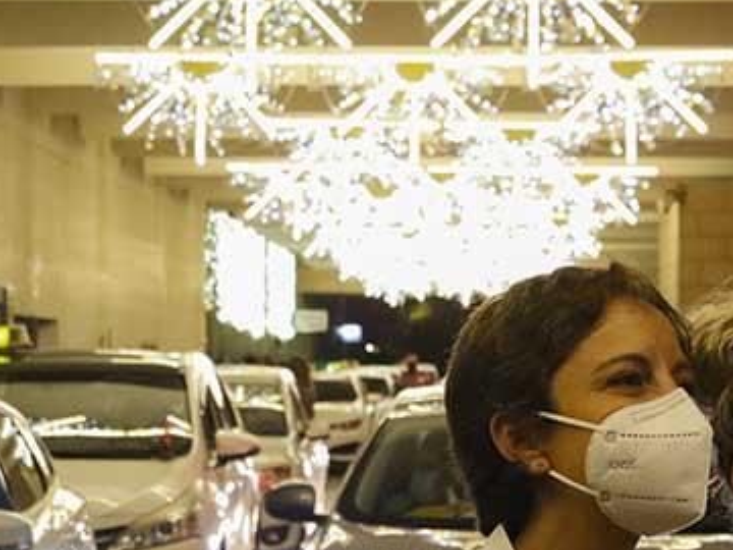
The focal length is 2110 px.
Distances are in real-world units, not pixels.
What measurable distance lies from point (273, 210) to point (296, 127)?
14.5m

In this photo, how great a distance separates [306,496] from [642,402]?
587 centimetres

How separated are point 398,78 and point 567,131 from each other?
295 centimetres

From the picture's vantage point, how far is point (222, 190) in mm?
52116

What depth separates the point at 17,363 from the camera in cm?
1349

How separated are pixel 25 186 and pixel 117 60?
1046 cm

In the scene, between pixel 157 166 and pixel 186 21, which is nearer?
pixel 186 21

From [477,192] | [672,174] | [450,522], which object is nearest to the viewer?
[450,522]

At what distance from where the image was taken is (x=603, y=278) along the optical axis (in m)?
2.73

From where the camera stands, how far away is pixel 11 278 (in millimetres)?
33268

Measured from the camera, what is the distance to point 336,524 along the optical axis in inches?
308

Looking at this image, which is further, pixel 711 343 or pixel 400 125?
pixel 400 125

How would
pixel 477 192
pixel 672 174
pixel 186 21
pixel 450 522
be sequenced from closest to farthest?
pixel 450 522 → pixel 186 21 → pixel 477 192 → pixel 672 174

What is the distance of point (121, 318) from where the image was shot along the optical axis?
42.9 meters

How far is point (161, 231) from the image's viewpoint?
157 feet

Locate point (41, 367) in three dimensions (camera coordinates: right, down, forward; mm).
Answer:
(-2039, 584, 13434)

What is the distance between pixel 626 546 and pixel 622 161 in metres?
37.7

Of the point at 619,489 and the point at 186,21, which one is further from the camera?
the point at 186,21

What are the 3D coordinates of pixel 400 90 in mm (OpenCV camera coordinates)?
(385, -2089, 24009)

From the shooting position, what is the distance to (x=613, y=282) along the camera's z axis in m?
2.73

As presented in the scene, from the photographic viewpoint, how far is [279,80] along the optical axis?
83.5 feet

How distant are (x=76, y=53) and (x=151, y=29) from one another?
23.9 ft

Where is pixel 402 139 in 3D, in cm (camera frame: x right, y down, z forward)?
(51, -193, 3025)
